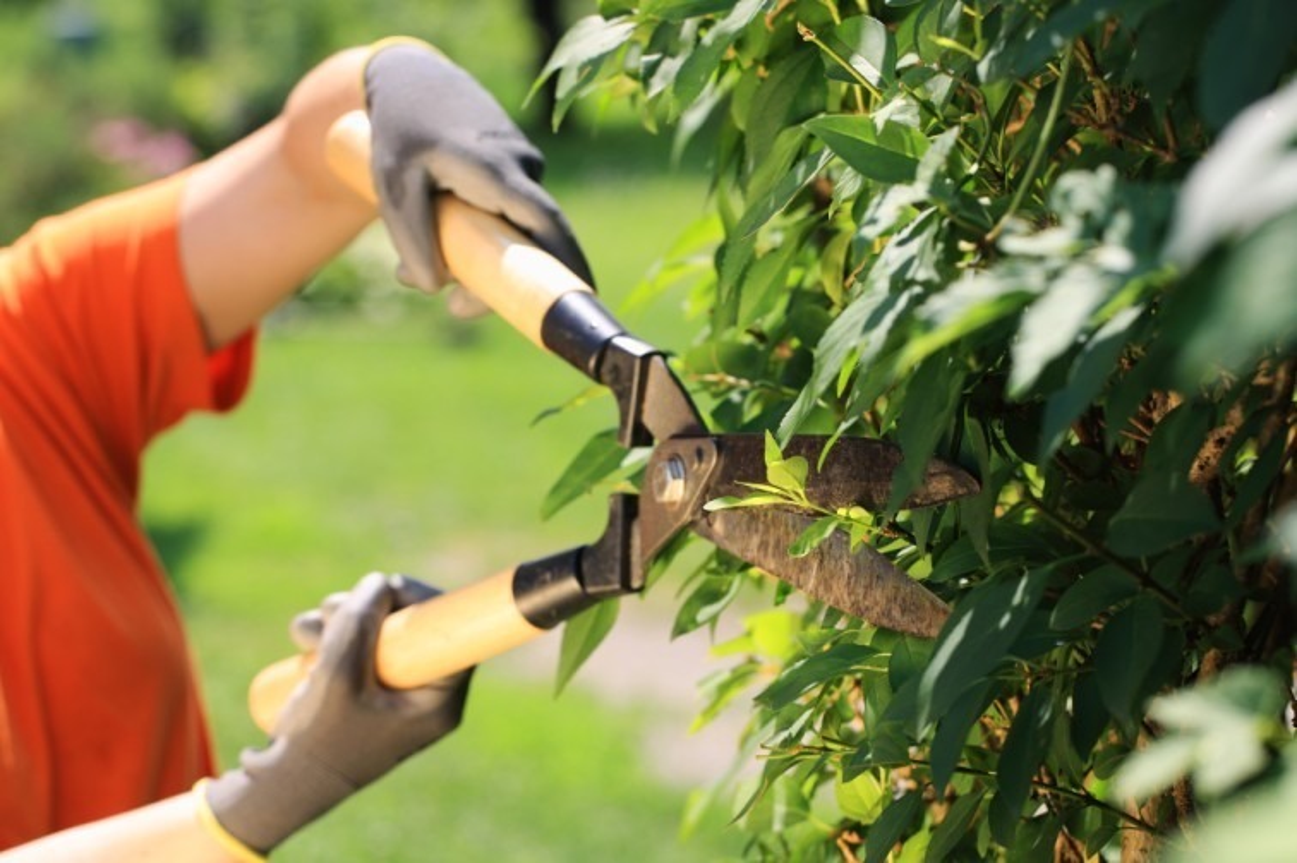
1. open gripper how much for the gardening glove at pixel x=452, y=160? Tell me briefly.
I'd say 0.3 feet.
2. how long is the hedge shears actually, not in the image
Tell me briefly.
Estimated 1.4 feet.
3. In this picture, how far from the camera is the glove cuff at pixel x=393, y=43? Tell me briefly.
Around 6.2 feet.
